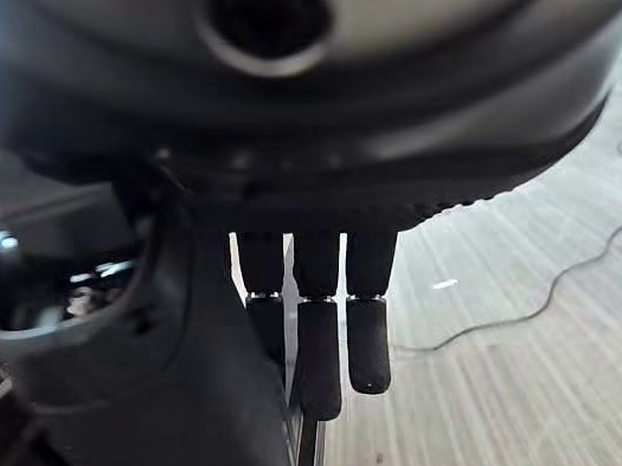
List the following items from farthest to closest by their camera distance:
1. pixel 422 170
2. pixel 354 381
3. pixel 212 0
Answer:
pixel 354 381 → pixel 422 170 → pixel 212 0

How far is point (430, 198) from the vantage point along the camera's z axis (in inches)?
2.70

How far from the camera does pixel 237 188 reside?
6.2 centimetres

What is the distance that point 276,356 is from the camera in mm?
103

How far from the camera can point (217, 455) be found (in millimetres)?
63

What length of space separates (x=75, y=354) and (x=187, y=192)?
1.14 inches

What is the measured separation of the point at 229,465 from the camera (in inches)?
2.59

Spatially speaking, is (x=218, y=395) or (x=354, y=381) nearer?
(x=218, y=395)

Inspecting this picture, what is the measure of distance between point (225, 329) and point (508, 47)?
6.1 cm

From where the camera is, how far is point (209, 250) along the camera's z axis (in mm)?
61

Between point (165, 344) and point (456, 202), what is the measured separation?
57 mm

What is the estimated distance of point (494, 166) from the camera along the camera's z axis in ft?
0.209

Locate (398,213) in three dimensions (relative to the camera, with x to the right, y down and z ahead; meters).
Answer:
(0.019, -0.004, 0.078)

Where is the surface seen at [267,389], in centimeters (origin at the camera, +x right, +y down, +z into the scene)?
(-1.0, 3.5, 7.6)

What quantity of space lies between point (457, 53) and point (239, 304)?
0.182 feet

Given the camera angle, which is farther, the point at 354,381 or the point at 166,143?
the point at 354,381

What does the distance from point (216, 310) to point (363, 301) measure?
78 mm

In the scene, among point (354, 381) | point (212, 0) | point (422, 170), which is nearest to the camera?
point (212, 0)

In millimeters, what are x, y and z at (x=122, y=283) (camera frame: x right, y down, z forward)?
(-28, 7, 51)

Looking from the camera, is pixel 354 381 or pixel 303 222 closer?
pixel 303 222

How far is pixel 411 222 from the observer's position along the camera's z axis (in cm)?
8.2

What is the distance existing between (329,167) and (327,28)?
0.80 inches

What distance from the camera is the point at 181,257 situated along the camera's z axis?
0.056 m
